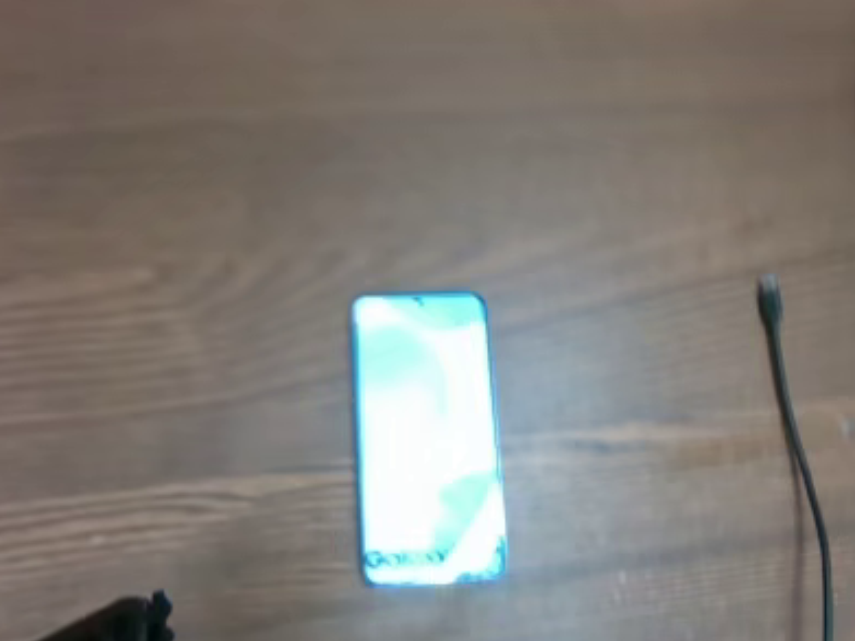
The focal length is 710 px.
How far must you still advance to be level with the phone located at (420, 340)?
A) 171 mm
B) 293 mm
B
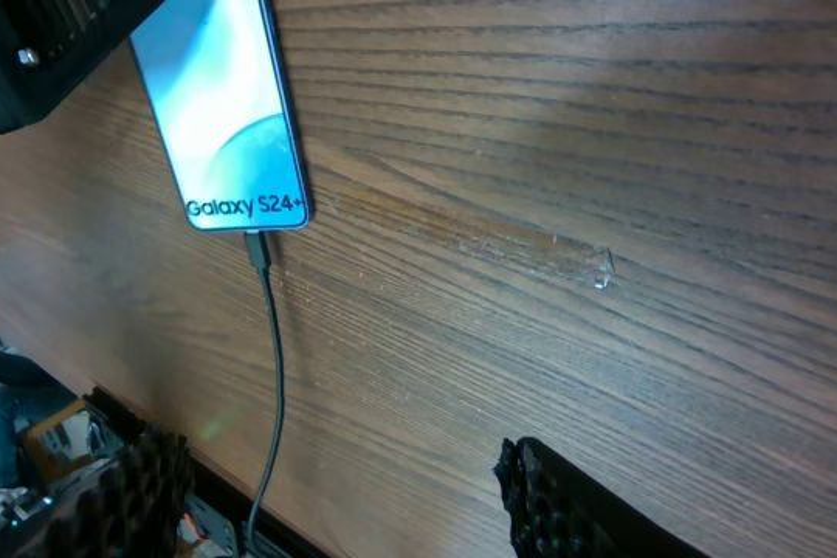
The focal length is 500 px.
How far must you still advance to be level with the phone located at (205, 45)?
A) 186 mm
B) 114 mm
A
